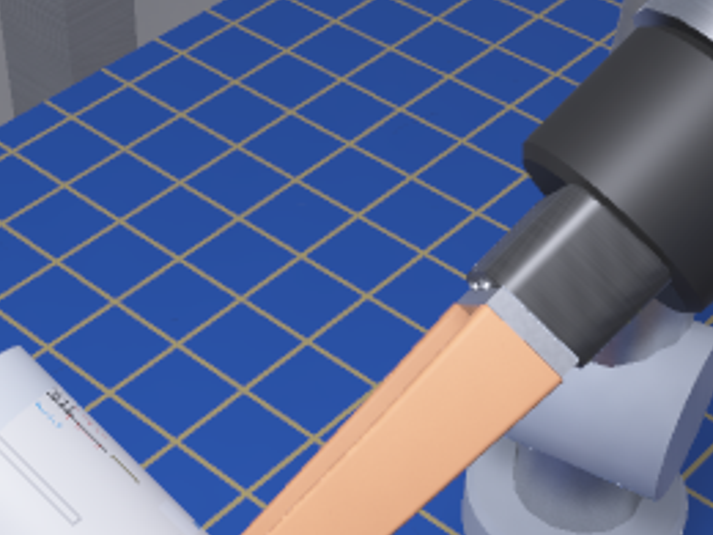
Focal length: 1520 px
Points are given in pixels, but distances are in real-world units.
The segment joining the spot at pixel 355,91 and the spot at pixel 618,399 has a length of 0.478 meters.
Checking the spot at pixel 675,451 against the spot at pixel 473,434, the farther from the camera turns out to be the spot at pixel 675,451.
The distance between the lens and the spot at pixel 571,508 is 0.778 meters.
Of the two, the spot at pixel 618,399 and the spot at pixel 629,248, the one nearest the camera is the spot at pixel 629,248.
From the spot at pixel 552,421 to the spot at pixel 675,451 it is 0.061 meters.
